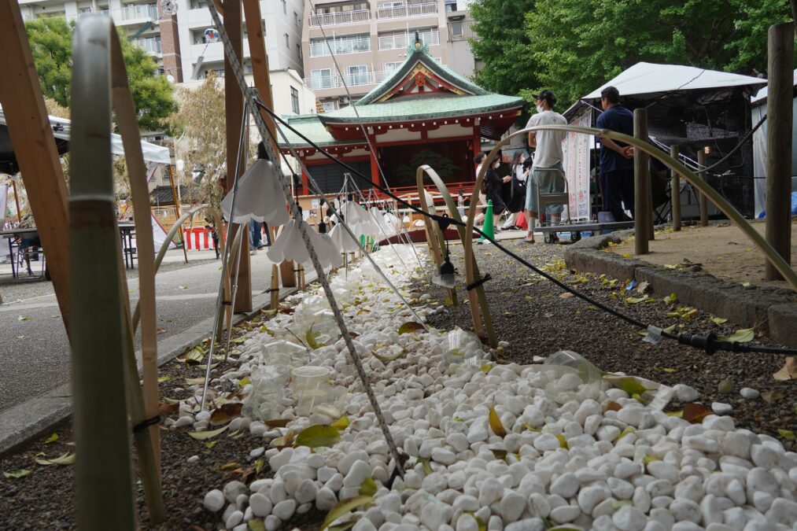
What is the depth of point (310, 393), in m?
1.482
